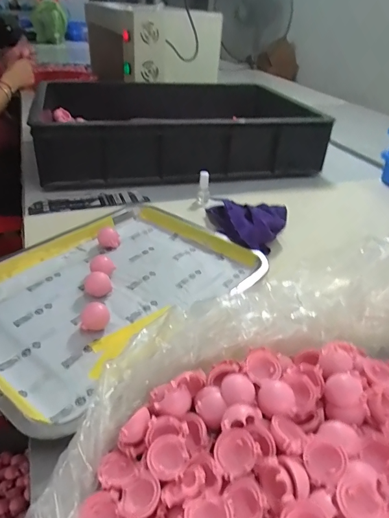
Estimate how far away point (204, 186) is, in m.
0.691
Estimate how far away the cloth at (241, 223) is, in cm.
59.4
